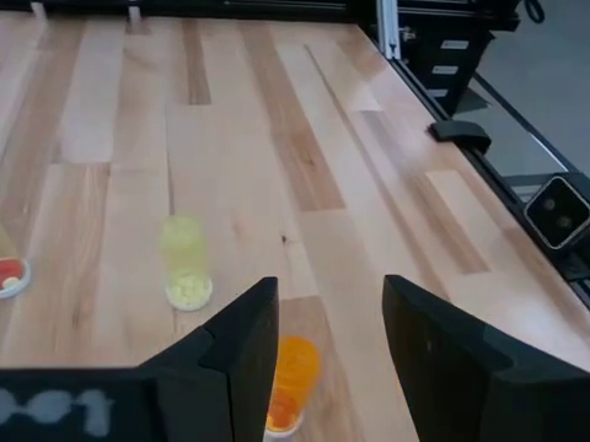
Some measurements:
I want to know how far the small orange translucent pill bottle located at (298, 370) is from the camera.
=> 0.16 meters
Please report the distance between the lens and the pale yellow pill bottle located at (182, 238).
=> 0.20 meters
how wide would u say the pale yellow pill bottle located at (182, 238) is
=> 0.02 meters
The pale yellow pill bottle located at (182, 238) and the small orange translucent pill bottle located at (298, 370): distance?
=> 0.09 meters
